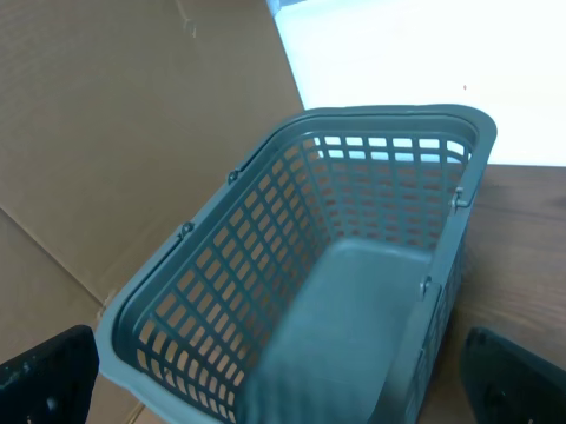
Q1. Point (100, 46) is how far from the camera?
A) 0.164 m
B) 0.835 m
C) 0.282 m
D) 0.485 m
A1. D

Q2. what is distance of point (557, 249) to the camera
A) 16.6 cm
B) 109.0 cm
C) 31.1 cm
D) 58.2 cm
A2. D

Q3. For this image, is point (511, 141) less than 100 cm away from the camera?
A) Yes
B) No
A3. A

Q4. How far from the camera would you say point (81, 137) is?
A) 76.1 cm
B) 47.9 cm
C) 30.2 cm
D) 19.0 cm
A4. B

